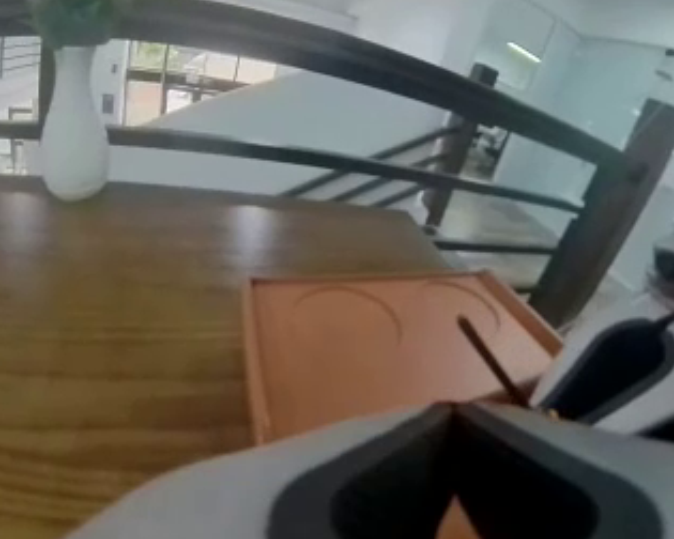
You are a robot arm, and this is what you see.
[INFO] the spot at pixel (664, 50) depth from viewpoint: 174.5cm.
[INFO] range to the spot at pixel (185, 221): 46.2cm.
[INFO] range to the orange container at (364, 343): 23.8cm.
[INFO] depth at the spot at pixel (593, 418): 11.4cm.
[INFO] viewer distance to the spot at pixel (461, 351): 24.1cm.
